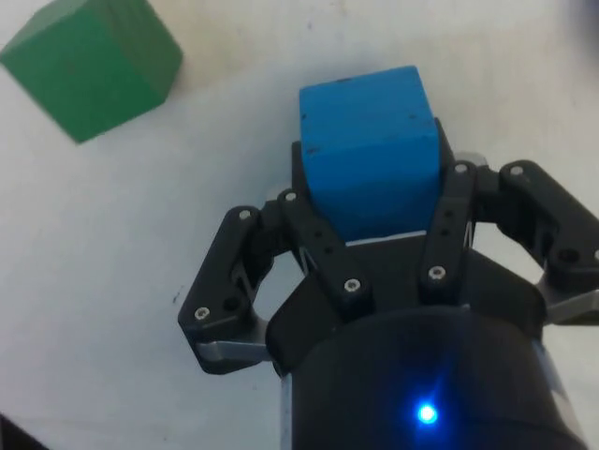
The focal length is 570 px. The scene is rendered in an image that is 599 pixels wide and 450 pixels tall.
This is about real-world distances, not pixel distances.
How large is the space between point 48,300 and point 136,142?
166 mm

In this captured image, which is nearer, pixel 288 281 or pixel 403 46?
pixel 403 46

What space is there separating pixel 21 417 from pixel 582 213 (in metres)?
0.534

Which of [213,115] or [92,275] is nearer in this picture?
[213,115]

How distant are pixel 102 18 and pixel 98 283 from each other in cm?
22.6

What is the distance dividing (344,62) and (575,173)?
0.150m

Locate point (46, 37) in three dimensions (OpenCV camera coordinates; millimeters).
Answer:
(-99, -77, 222)

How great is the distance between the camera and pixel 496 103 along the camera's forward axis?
297mm

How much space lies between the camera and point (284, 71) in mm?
287

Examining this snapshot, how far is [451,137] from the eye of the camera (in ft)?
1.022

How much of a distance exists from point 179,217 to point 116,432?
0.963ft

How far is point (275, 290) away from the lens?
0.400m

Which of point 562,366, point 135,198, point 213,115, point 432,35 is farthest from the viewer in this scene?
point 562,366

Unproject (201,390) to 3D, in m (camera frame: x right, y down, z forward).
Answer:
(-0.086, 0.134, 0.494)

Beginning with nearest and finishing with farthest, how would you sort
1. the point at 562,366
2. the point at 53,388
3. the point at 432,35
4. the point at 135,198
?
the point at 432,35
the point at 135,198
the point at 562,366
the point at 53,388

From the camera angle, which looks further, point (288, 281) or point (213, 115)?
point (288, 281)

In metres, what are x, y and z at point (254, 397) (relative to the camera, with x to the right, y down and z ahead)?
(-0.041, 0.141, 0.499)

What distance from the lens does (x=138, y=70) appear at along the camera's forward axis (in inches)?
9.20

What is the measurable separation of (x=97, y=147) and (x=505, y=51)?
0.726ft

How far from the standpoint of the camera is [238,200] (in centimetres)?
34.5

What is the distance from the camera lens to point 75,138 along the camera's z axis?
0.257 meters

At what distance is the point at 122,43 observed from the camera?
22.9 cm

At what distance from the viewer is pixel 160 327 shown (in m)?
0.434
